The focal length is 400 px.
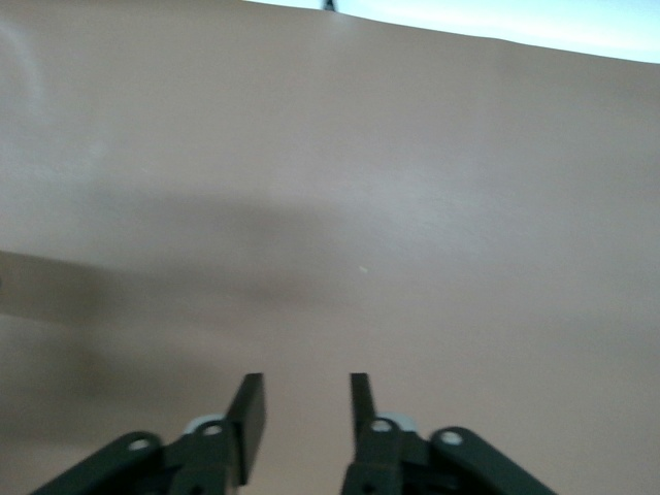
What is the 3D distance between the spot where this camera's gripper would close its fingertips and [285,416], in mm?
349

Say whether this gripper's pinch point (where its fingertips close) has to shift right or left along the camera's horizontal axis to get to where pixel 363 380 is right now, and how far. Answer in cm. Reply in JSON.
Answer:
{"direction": "right", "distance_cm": 2.3}

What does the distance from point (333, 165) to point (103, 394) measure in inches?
15.33

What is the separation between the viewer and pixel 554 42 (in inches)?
17.31

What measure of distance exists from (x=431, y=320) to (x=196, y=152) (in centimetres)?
33.4

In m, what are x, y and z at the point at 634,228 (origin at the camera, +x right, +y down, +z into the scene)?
(0.349, -0.024, 0.456)

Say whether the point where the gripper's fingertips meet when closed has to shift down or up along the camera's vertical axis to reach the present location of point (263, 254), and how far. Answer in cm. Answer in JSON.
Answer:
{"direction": "up", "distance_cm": 5.4}

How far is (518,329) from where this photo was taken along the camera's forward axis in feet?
1.536

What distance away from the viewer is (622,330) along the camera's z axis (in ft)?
1.532

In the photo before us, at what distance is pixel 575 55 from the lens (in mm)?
439

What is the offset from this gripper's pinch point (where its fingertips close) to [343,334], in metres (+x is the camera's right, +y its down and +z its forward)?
(0.024, 0.041, 0.307)

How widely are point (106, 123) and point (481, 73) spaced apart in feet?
1.398

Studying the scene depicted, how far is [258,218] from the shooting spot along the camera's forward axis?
1.507 ft

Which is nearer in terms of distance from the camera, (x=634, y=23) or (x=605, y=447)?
(x=634, y=23)

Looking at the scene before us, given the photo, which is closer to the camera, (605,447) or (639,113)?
(639,113)

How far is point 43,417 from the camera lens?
0.482 metres

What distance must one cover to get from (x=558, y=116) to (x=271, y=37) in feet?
1.093

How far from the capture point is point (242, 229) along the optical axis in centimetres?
46.0

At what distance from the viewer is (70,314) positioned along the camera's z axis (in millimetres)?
471

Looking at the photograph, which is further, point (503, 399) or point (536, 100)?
point (503, 399)

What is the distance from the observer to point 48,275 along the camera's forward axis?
46.7cm

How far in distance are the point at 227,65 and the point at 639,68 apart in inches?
18.06

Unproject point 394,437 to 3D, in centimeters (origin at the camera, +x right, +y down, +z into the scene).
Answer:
(1.7, 5.3, 11.1)

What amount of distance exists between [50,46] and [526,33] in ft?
1.743

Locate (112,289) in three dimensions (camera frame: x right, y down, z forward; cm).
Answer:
(-25.9, 4.7, 46.8)
